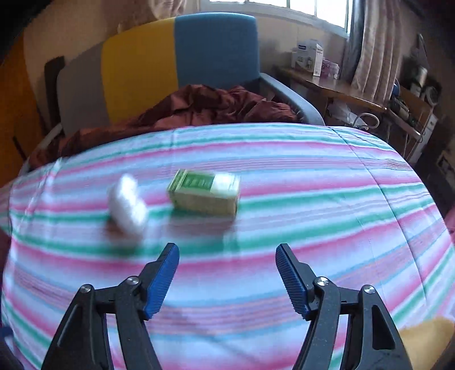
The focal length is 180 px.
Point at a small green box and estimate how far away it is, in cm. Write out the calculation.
Location: (199, 191)
Edge pixels: (167, 189), (238, 195)
Span in pixels = √((238 − 167)² + (195 − 189)²) = 71 px
True span ≈ 7.2 cm
Distance from the camera = focal length × true span / span in pixels = 180 × 7.2 / 71 = 18.3 cm
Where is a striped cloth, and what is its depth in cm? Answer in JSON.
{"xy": [334, 193], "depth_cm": 20.2}
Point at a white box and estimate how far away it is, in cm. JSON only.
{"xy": [305, 58], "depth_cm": 67.4}
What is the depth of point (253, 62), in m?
0.602
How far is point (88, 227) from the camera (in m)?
0.169
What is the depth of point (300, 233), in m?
0.168
